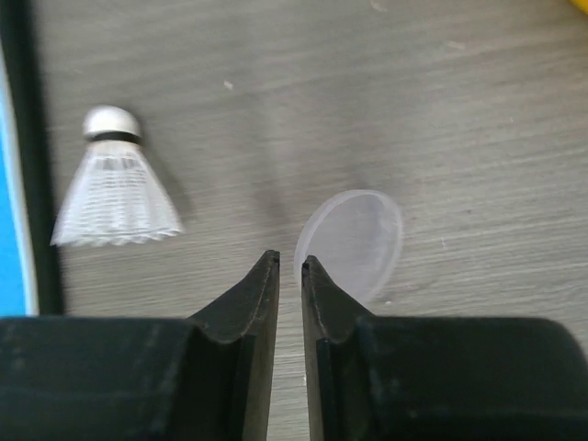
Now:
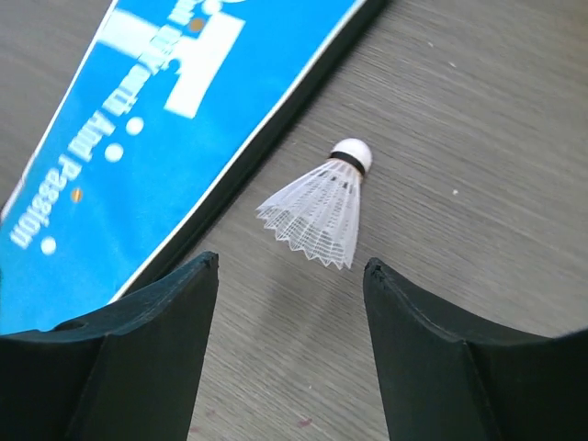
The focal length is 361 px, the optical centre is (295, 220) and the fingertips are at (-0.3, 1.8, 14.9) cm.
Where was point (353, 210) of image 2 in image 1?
[150, 182]
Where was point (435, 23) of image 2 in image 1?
out of view
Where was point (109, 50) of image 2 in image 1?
out of view
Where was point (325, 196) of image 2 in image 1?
[112, 191]
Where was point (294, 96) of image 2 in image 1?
[17, 103]
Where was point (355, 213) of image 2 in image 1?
[154, 182]
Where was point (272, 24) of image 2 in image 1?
out of view
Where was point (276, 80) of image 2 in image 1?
out of view
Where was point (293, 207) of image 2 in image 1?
[90, 222]
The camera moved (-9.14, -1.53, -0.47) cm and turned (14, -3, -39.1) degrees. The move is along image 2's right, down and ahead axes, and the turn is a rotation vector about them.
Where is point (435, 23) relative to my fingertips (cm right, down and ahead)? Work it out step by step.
In image 1: out of view, so can't triangulate
Depth ≈ 25.1 cm
Right of the camera ≈ 9.8 cm
Down from the camera ≈ -13.9 cm
Offset = (right, down, depth) - fingertips = (9.8, -13.9, 25.1) - (-0.3, 1.8, 14.9) = (10.1, -15.7, 10.2) cm
Is that point where the fingertips would close? no
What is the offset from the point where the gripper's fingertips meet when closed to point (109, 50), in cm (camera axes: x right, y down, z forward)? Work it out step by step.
In image 1: out of view, so can't triangulate
Depth ≈ 26.6 cm
Right of the camera ≈ -13.9 cm
Down from the camera ≈ -12.6 cm
Offset = (right, down, depth) - fingertips = (-13.9, -12.6, 26.6) - (-0.3, 1.8, 14.9) = (-13.6, -14.4, 11.7) cm
Is that point where the fingertips would close? no
